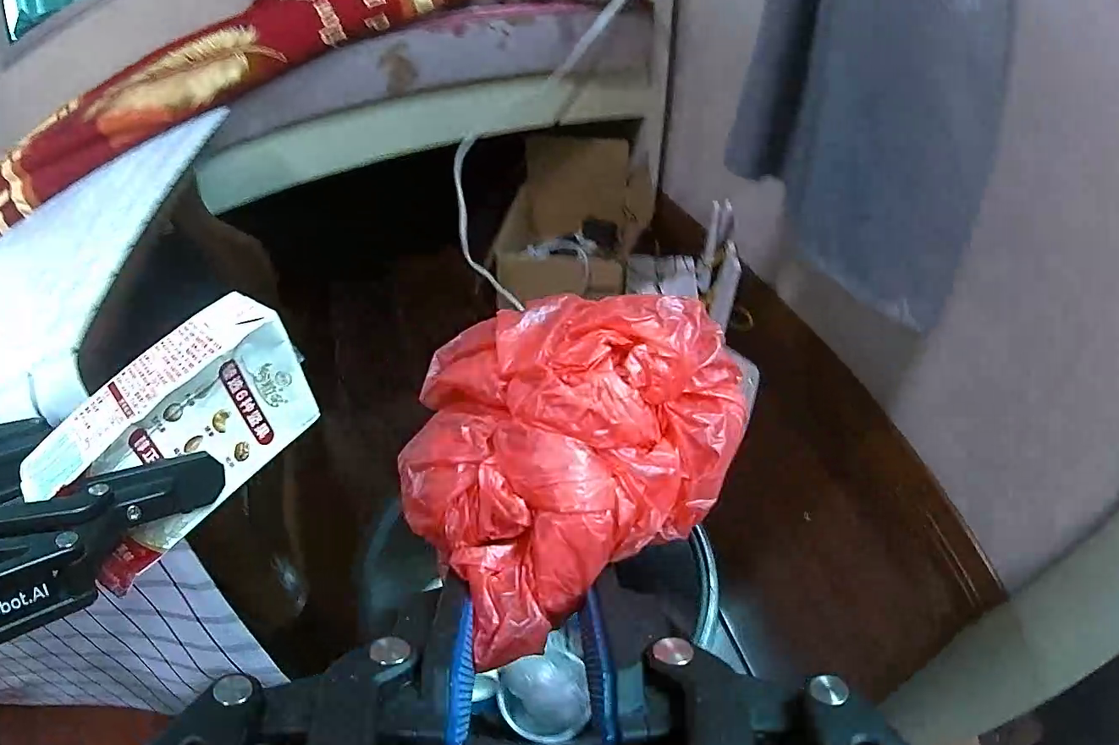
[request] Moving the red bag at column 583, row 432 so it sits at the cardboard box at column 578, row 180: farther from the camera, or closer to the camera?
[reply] farther
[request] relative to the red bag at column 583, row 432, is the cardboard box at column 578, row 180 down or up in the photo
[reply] up
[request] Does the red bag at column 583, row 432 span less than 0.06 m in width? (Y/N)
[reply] N.
